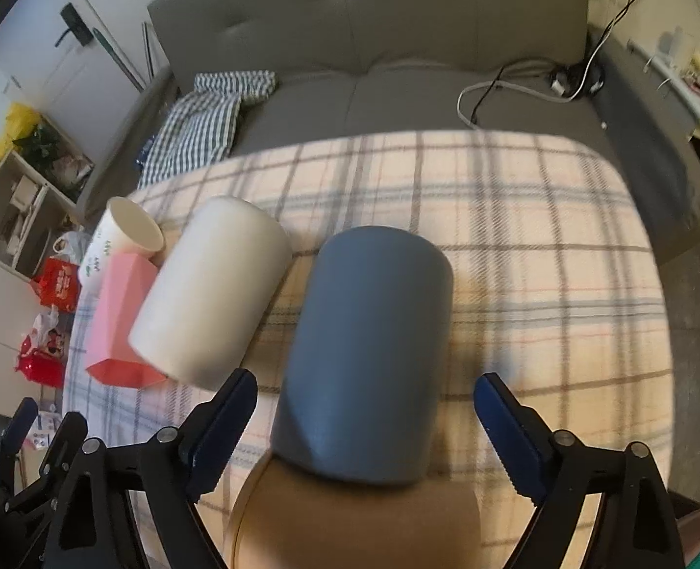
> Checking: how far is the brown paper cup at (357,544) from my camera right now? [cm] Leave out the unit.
7.1
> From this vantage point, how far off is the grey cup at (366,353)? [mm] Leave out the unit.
103
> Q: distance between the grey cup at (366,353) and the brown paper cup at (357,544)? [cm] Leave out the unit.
6.9
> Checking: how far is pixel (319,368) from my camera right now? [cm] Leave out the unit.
10.5
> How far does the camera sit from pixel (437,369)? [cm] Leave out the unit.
11.3
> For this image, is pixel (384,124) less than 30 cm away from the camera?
no
